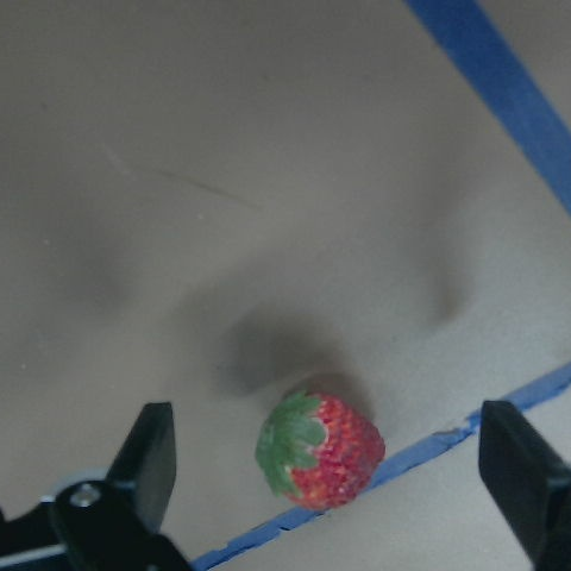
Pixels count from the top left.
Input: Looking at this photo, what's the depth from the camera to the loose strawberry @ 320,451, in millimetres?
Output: roughly 146 millimetres
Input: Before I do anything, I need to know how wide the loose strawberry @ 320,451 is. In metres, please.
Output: roughly 0.032 metres
